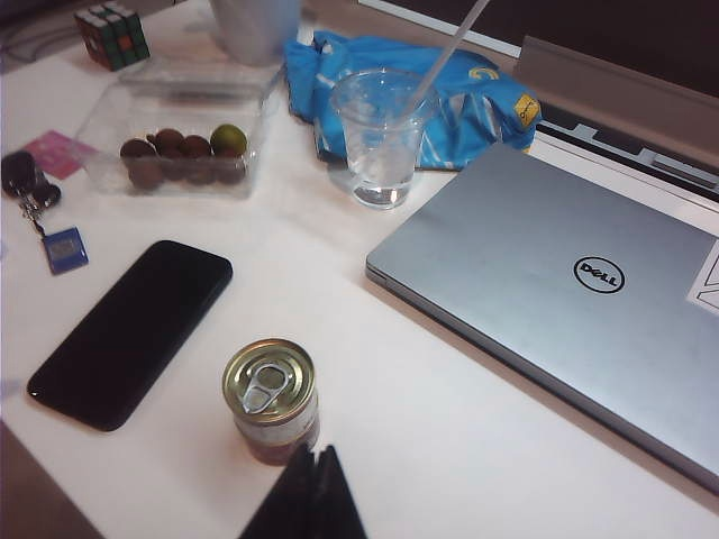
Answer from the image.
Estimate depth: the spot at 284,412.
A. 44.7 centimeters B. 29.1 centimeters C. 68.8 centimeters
B
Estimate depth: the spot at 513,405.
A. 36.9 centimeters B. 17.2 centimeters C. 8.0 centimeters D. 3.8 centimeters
A
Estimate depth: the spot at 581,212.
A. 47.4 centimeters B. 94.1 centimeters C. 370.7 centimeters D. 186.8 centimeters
A
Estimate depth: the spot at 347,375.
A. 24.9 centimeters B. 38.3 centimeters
B
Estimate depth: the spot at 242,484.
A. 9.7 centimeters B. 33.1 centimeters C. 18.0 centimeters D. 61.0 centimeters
B
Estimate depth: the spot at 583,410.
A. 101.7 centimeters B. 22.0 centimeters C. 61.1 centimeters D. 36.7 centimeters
D
